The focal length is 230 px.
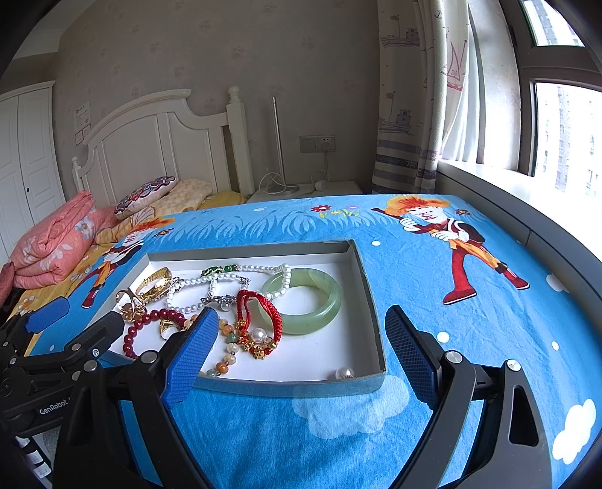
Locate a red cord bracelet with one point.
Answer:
(263, 307)

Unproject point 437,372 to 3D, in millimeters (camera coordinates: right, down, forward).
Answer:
(46, 42, 61)

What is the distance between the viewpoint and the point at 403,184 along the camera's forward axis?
77.6 centimetres

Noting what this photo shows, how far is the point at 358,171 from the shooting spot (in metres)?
1.111

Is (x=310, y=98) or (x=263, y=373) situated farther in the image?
(x=310, y=98)

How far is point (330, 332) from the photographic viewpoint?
18.9 cm

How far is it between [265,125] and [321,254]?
988 mm

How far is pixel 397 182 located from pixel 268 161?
0.646 meters

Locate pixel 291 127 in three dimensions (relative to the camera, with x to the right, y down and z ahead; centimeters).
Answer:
(-5.3, -58.9, 101.7)

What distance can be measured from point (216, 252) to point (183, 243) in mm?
133

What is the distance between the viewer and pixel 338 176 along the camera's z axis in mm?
1131

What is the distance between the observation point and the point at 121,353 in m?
0.166

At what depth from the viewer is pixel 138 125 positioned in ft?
3.161

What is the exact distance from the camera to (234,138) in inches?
40.03

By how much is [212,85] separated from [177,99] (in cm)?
20.6

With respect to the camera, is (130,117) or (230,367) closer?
(230,367)

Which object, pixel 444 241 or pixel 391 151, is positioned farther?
pixel 391 151

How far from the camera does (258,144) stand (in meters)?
1.065

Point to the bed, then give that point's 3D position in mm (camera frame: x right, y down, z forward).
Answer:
[433,263], at (162, 19, 256)
